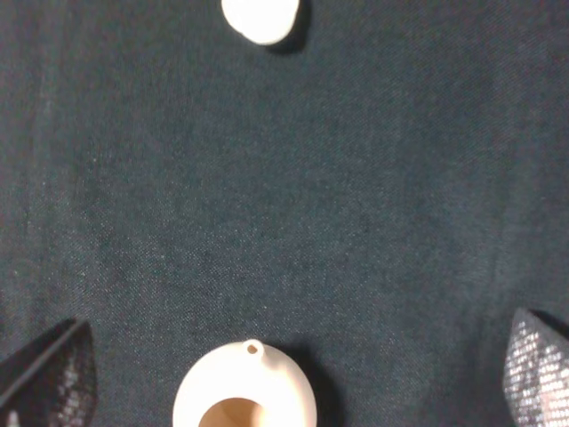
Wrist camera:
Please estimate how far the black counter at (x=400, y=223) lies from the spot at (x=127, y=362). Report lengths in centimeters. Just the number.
20.7
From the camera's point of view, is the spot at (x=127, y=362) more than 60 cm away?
No
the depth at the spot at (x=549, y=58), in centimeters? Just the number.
34.0
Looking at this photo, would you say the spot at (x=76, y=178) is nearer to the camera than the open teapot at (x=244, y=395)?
No
